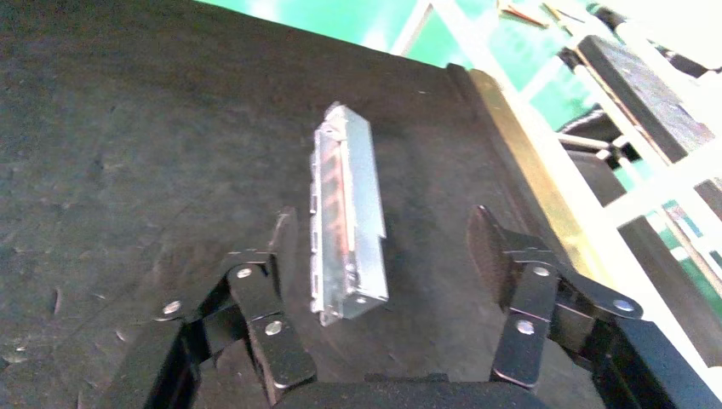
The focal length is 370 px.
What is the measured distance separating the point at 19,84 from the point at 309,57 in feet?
0.588

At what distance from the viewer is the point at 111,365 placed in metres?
0.134

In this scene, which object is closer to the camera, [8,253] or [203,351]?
[203,351]

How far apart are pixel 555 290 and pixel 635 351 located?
24mm

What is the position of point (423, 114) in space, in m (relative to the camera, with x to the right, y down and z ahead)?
(0.054, -0.082, 0.321)

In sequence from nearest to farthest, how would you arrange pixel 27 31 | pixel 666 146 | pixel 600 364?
pixel 600 364
pixel 27 31
pixel 666 146

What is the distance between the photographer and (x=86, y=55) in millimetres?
200

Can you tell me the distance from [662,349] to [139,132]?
22.4 centimetres

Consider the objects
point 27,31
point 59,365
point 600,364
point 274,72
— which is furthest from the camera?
point 274,72

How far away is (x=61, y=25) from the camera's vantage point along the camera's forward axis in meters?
0.203

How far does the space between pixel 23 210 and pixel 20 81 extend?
7.2 cm

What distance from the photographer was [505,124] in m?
0.361

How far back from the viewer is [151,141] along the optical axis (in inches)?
7.48

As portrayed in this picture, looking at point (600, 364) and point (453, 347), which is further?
point (453, 347)

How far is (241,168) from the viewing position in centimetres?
20.7

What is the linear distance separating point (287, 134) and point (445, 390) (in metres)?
0.196

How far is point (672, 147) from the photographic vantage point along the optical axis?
0.732m

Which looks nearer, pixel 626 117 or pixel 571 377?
pixel 571 377

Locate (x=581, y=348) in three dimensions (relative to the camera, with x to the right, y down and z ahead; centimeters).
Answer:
(6.4, 4.0, 10.6)

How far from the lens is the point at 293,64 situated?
0.278 m

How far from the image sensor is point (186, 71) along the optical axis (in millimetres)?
226

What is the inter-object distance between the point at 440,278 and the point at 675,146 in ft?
2.553

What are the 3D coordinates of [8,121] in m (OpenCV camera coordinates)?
(-0.158, -0.039, 0.164)
